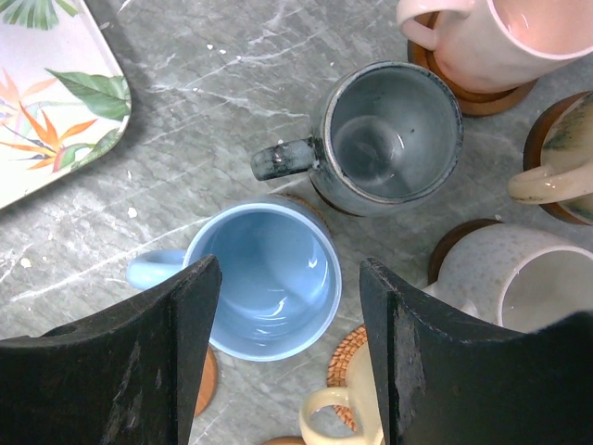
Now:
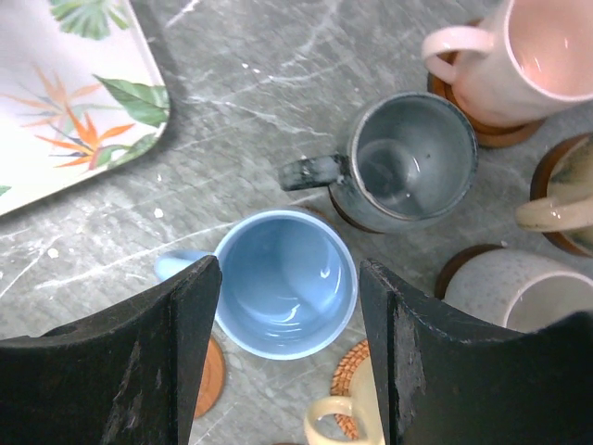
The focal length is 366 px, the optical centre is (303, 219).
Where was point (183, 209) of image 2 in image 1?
[158, 206]
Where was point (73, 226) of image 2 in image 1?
[44, 233]
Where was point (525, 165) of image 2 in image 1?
[517, 132]
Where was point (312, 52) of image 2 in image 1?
[281, 26]
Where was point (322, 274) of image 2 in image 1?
[310, 264]
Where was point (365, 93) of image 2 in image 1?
[341, 67]
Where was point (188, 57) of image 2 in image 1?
[147, 41]
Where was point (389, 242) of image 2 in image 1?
[377, 224]
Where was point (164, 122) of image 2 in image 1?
[127, 115]
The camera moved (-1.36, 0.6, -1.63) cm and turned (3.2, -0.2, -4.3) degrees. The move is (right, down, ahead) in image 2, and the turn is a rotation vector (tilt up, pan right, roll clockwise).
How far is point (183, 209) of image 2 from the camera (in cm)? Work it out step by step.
Match in image 1: (158, 206)
Lens distortion: small
Without the rotation = (158, 206) rotated by (-3.2, 0.2, 4.3) degrees = (160, 216)
Disparity in x = 160 − 183 = -23 px
Pixels from centre = 160 − 303 = -143 px
Depth = (focal length × move right − pixels from centre × move ahead) ÷ disparity = (366 × (-1.36) − (-143) × (-1.63)) ÷ (-23) = (-497.76 − 233.09) ÷ (-23) = -730.85 ÷ (-23) = 31.8 cm
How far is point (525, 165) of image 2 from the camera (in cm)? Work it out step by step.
Match in image 1: (517, 132)
Lens distortion: small
Without the rotation = (517, 132) rotated by (-3.2, 0.2, 4.3) degrees = (522, 169)
Disparity in y = 169 − 165 = 4 px, too small to triangulate
Depth by eye ≈ 31.9 cm
